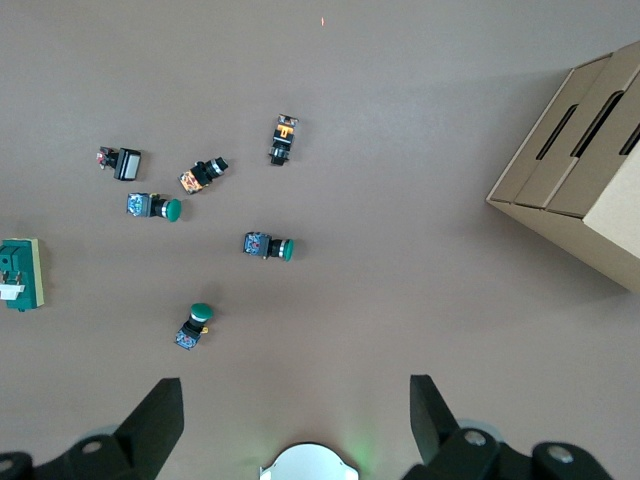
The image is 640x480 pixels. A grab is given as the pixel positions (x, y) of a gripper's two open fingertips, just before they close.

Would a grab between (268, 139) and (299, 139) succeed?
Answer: Yes

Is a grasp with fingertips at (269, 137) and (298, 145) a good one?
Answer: Yes

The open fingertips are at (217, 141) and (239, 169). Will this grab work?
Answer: No

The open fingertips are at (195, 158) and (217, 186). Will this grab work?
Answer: Yes

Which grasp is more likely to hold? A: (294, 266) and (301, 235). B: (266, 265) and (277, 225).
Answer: B

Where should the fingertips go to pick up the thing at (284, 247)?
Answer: [[266, 260], [273, 229]]

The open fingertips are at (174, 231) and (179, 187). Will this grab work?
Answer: Yes

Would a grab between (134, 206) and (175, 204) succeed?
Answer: No

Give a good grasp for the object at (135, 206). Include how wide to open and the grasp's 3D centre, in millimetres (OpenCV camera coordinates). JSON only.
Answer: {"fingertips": [[155, 221], [159, 189]], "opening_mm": 55, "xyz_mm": [-276, -60, 647]}

